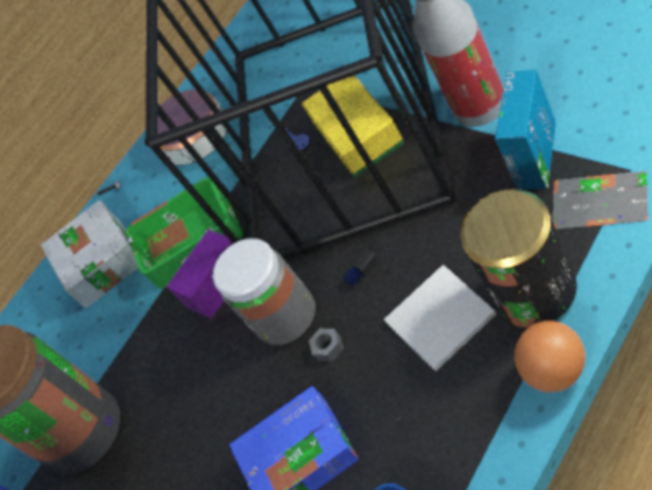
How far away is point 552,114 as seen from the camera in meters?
1.01

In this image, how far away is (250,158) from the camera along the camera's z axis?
1.15 m

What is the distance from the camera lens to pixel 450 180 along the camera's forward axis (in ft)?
3.37

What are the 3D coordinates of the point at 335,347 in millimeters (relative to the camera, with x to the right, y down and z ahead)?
(9, 92, 975)

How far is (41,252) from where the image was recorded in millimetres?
2294

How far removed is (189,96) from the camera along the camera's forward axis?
120.4 cm

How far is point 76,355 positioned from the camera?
1.11 metres

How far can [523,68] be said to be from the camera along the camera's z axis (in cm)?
108.0

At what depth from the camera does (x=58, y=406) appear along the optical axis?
3.145 feet

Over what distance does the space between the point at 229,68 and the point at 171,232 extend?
0.20 meters

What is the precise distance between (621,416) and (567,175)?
2.382ft

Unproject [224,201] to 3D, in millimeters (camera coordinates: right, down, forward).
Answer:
(-104, -45, 1111)

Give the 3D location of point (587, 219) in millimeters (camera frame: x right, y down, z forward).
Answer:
(235, -22, 952)

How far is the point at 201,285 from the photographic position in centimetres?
103.9
